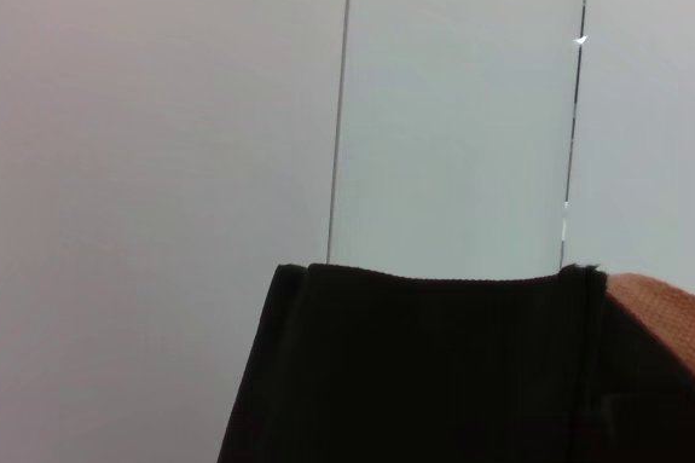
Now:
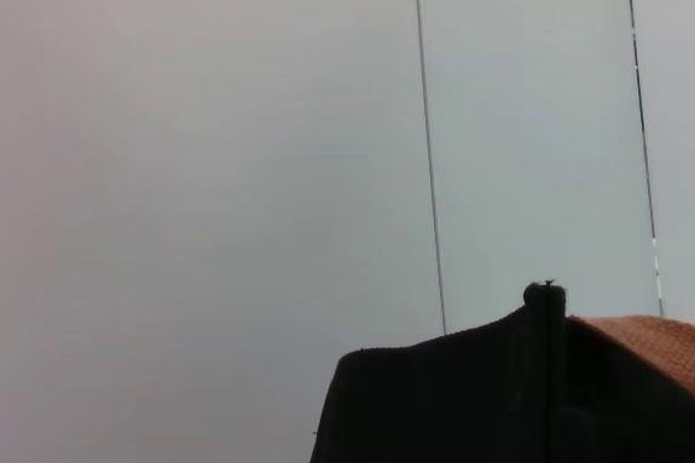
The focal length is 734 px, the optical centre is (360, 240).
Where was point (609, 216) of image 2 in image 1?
[529, 144]
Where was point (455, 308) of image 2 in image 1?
[346, 201]
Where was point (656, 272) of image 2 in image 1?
[566, 212]
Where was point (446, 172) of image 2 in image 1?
[360, 49]
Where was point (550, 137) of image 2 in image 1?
[481, 43]
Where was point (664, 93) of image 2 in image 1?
[606, 27]
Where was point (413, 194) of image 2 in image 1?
[318, 63]
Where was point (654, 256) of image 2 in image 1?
[566, 196]
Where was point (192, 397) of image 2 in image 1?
[4, 229]
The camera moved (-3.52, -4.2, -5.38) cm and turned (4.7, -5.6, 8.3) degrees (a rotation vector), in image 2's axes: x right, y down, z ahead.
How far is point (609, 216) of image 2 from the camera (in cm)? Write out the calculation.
Same point in image 1: (529, 144)
Lens distortion: small
With the camera's turn undone = (529, 144) rotated by (-4.7, 5.6, -8.3) degrees = (593, 174)
Parallax in y = 174 - 216 = -42 px
Pixels from centre = 174 - 240 = -66 px
Depth = (focal length * move down - pixels from centre * move ahead) / parallax = (734 * (-4.2) - (-66) * (-5.38)) / (-42) = (-3082.8 - 355.08) / (-42) = -3437.88 / (-42) = 81.9 cm
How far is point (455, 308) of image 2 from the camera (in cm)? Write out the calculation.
Same point in image 1: (346, 201)
Lens distortion: small
With the camera's turn undone = (346, 201) rotated by (-4.7, 5.6, -8.3) degrees = (416, 258)
Parallax in y = 258 - 308 = -50 px
Pixels from centre = 258 - 240 = 18 px
Depth = (focal length * move down - pixels from centre * move ahead) / parallax = (734 * (-4.2) - 18 * (-5.38)) / (-50) = (-3082.8 - (-96.84)) / (-50) = -2985.96 / (-50) = 59.7 cm
